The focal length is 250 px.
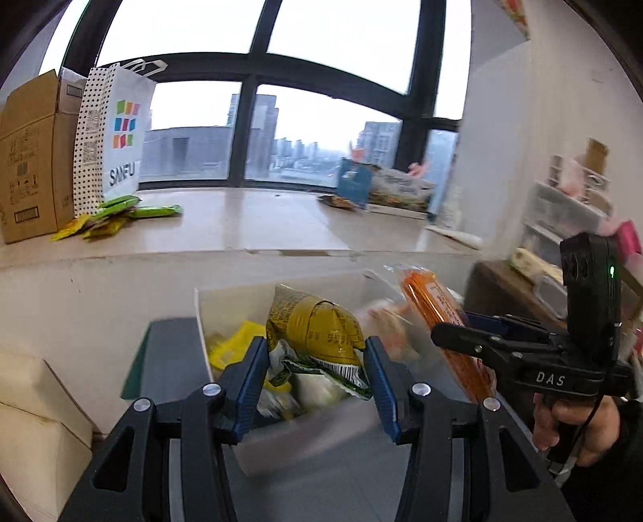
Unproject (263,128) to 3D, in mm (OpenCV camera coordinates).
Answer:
(-197, -547, 767)

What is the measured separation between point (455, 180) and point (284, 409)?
0.912m

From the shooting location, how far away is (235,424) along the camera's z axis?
0.065 metres

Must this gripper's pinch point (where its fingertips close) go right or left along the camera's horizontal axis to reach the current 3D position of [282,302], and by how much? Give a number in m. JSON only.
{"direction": "left", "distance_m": 0.019}

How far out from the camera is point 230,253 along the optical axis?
377 millimetres

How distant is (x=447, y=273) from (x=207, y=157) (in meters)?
0.876

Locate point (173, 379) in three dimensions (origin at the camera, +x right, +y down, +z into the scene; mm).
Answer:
(-202, 143, 286)

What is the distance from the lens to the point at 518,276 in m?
0.608

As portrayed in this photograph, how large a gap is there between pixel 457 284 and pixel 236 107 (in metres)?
0.948

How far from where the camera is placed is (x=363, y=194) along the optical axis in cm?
77.3

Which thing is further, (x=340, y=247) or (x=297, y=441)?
(x=340, y=247)

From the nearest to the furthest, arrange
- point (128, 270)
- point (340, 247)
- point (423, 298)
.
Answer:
point (423, 298) → point (128, 270) → point (340, 247)

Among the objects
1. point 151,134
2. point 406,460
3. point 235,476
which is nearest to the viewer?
point 235,476

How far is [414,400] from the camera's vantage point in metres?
0.072

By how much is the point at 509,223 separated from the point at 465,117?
0.426 m

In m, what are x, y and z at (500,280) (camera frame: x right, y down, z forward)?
(0.529, 0.007, 0.571)

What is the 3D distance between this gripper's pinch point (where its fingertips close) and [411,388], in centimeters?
6.4

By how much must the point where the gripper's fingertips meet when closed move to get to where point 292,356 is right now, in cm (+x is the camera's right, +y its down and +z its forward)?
(-1.2, 0.4, -1.1)

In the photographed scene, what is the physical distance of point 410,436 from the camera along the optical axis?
6.2 centimetres

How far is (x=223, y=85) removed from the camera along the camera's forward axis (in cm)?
62.1

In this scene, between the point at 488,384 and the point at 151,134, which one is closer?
the point at 488,384

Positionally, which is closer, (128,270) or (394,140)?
(128,270)

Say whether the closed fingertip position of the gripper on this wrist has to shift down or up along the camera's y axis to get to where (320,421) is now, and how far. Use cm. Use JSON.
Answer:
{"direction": "down", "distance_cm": 8.0}

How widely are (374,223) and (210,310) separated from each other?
1.709 feet

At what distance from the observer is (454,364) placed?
6.19 inches

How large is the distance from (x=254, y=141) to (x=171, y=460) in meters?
0.929

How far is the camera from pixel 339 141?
0.894 meters
